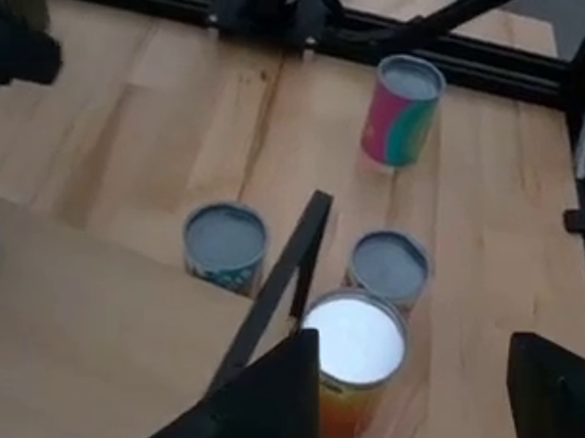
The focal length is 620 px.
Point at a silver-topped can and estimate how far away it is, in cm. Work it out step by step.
Position in the image: (222, 230)
Endpoints: (183, 237), (264, 254)
Size in the image = √((264 − 183)² + (254 − 237)²) = 83 px
Actual size ≈ 6.1 cm
Distance = focal length × actual size / size in the image = 620 × 6.1 / 83 = 45.6 cm
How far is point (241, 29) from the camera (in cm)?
67.6
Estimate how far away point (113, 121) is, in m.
0.582
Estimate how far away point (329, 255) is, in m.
0.542
